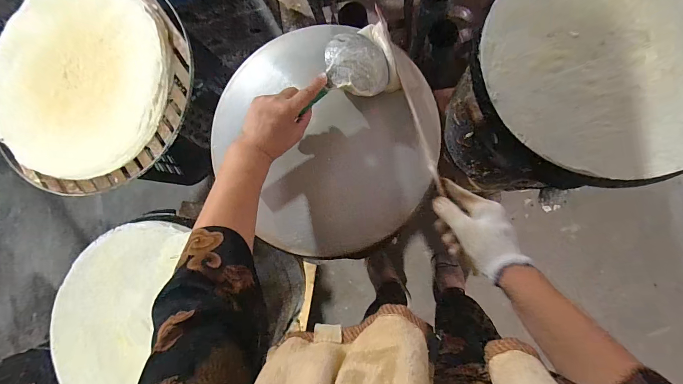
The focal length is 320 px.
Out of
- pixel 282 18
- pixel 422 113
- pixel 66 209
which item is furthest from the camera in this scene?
pixel 66 209

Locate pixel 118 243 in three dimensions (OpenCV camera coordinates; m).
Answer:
(-0.387, 0.089, 0.548)

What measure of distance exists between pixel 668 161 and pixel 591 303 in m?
0.79

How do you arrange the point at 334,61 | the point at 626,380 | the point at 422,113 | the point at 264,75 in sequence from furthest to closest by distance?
the point at 264,75 > the point at 422,113 > the point at 334,61 > the point at 626,380

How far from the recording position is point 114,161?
0.56 m

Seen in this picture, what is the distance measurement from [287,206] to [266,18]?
0.84 metres

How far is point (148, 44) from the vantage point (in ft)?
1.72

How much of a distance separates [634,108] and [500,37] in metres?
0.20

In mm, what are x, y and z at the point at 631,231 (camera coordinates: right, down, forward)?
(932, 126, 1012)

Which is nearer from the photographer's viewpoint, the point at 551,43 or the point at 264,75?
the point at 551,43

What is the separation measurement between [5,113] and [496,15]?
83.5cm

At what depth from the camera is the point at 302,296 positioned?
850 mm

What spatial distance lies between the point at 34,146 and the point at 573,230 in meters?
1.44

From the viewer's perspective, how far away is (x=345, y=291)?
125.4 centimetres

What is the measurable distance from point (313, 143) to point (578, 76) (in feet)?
1.27

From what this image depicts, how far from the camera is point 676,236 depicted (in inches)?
38.28

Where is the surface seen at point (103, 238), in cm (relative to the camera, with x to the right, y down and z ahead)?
(-41.6, 8.1, 55.2)

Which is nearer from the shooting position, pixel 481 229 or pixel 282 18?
pixel 481 229

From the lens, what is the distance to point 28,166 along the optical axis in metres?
0.56

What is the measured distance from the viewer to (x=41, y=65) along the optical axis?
0.55 m

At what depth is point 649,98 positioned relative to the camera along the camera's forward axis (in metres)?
0.42

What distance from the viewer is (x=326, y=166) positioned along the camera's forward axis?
0.50m

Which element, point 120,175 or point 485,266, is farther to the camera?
point 120,175
